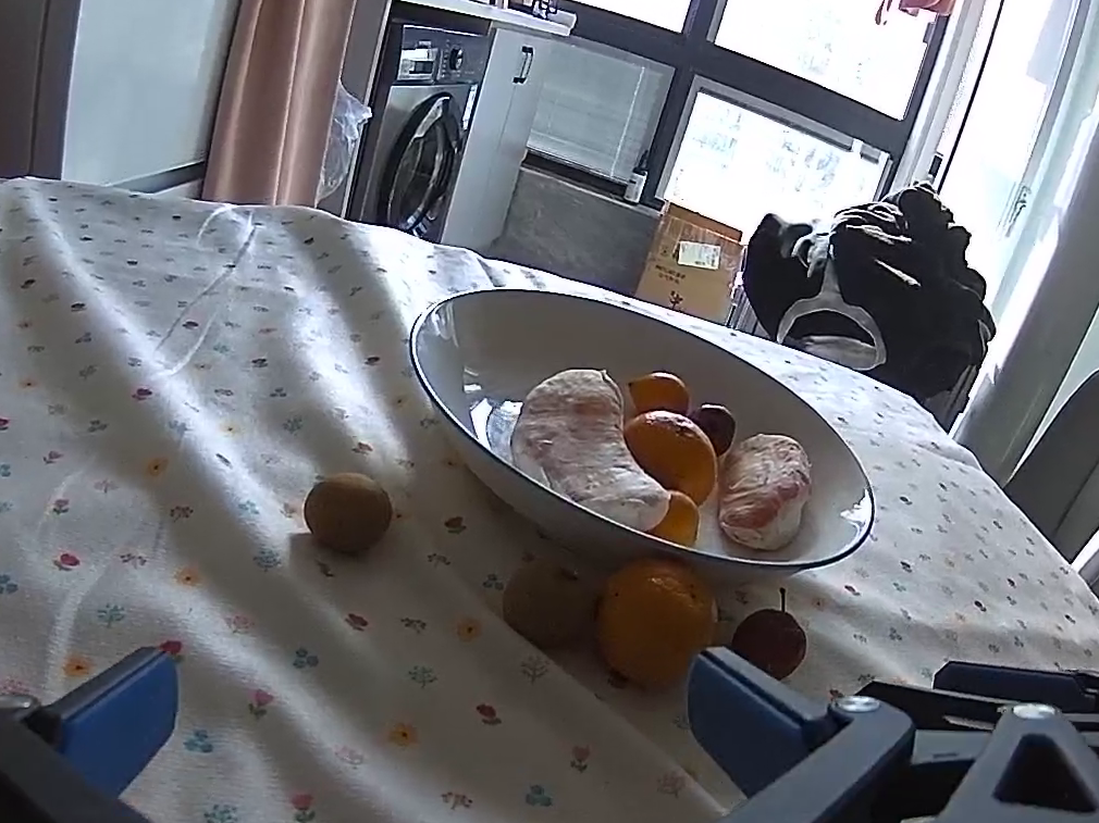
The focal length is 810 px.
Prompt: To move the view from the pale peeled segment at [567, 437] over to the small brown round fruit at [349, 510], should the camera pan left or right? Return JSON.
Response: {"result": "left"}

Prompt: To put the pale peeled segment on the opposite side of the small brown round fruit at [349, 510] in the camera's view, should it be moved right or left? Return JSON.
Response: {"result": "left"}

